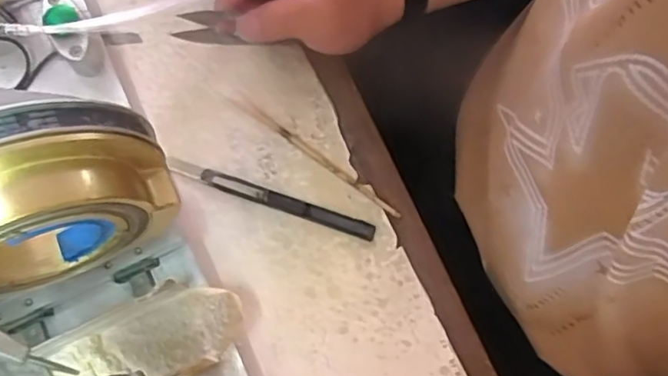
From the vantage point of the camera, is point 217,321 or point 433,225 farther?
point 433,225

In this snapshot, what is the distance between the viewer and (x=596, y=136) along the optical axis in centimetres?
32.4

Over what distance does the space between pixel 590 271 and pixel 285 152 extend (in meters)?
0.219

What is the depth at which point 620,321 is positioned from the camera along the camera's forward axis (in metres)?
0.371

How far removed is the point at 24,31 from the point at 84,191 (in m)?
0.211

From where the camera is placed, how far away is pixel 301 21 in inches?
15.24

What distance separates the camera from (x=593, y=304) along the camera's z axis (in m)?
0.382

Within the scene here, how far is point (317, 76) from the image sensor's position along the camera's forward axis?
44.5cm

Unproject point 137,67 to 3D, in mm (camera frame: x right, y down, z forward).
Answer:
(-149, -92, 462)

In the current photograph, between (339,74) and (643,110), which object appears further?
(339,74)

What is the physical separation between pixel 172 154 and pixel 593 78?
0.282 m

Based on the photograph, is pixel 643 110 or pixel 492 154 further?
pixel 492 154

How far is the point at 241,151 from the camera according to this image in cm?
44.2

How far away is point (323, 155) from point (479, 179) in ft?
0.390

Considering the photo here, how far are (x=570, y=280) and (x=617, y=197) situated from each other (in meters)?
0.070

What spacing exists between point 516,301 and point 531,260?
41 millimetres

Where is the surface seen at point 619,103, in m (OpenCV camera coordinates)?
(0.145, -0.043, 0.310)

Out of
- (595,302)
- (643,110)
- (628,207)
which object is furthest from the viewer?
(595,302)

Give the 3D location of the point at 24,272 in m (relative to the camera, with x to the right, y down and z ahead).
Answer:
(-0.149, 0.041, 0.292)

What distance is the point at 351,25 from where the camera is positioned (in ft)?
1.330

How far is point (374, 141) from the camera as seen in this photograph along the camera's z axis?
1.452ft

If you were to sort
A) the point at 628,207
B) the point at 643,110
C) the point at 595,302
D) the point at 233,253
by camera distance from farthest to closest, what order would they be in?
the point at 233,253 > the point at 595,302 > the point at 628,207 > the point at 643,110

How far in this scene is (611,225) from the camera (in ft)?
1.150
